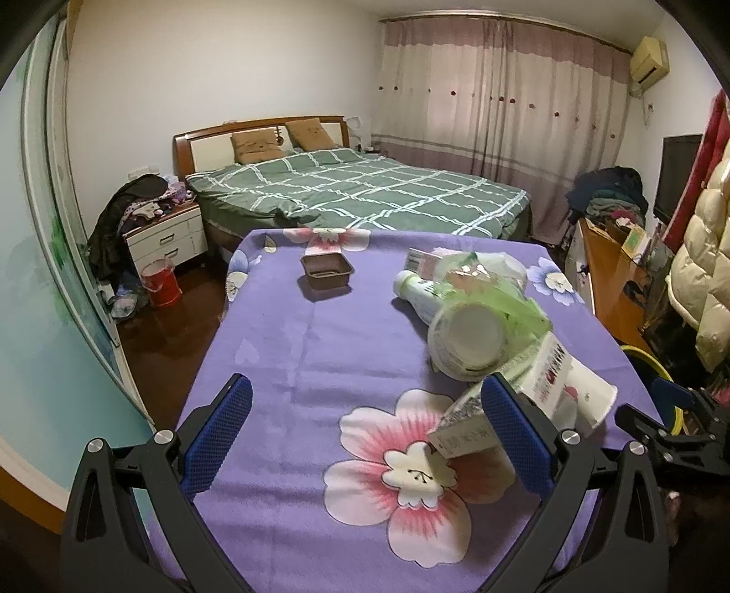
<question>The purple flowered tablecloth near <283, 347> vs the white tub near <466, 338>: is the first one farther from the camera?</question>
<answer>Yes</answer>
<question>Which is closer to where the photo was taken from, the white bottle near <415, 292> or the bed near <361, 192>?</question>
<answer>The white bottle</answer>
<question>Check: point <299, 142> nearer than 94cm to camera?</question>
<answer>No</answer>
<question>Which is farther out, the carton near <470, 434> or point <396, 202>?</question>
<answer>Point <396, 202></answer>
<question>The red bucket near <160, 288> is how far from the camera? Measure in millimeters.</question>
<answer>1410mm</answer>
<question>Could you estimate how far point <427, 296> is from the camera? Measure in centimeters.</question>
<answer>33.3cm</answer>
